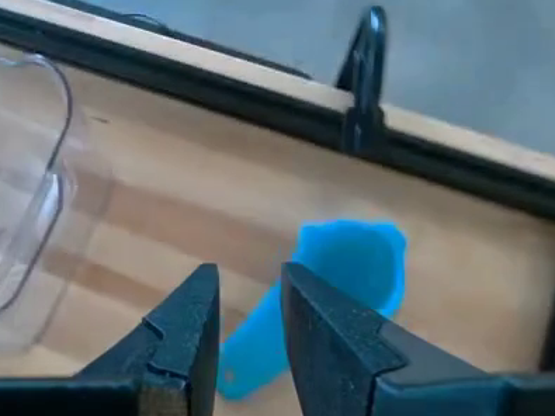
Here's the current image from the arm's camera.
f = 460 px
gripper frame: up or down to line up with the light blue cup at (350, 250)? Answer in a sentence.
In the gripper's frame, the vertical direction toward the light blue cup at (350, 250) is down.
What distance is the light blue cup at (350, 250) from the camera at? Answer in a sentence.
The camera is separated from the light blue cup at (350, 250) by 258 mm.
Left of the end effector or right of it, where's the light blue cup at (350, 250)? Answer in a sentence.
To reach the light blue cup at (350, 250), the hand has to go right.
